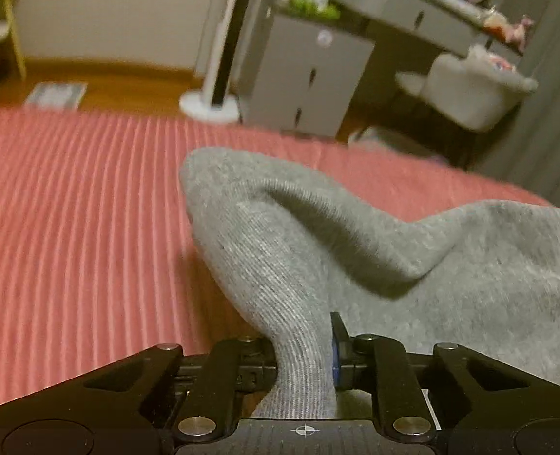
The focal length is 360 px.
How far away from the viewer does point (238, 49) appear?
138.3 centimetres

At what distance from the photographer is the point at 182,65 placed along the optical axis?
5.190 feet

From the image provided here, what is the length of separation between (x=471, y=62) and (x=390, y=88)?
457mm

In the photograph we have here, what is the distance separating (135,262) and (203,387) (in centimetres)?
23.4

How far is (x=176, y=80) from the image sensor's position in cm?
161.1

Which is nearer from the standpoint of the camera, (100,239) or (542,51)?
(100,239)

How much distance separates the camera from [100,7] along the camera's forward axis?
1299 millimetres

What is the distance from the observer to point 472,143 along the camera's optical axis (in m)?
1.649

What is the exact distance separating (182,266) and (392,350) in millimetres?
234

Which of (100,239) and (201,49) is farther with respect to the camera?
(201,49)

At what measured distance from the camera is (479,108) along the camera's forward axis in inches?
49.24

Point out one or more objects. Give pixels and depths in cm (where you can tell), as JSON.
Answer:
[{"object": "bed", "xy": [35, 227], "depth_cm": 27.4}, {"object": "grey pants", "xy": [473, 261]}]

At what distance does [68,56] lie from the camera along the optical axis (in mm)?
1416

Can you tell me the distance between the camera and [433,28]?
4.037 feet

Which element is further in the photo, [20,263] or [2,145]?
[2,145]

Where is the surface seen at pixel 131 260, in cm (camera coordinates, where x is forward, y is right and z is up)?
(28.4, -12.3, -2.7)

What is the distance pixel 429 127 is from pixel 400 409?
1914mm

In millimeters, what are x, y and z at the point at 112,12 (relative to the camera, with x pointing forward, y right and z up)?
(1333, -786, 981)
